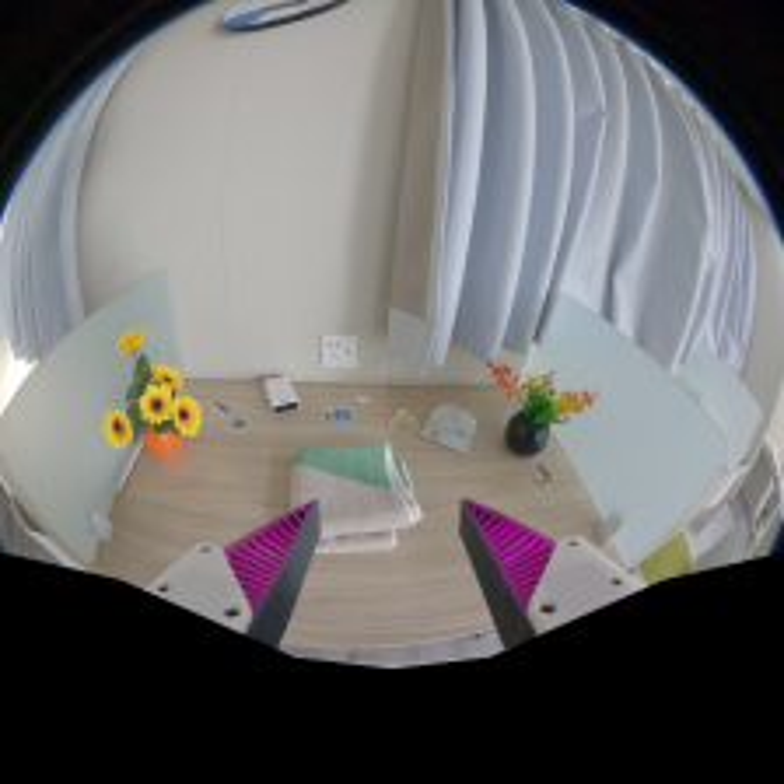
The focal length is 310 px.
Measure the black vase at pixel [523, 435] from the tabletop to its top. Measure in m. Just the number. 0.080
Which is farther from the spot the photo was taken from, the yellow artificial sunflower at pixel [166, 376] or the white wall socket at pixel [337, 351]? white wall socket
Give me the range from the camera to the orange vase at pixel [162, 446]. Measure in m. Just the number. 0.468
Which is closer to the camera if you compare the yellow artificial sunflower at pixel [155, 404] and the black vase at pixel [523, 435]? yellow artificial sunflower
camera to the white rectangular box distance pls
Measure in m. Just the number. 0.677
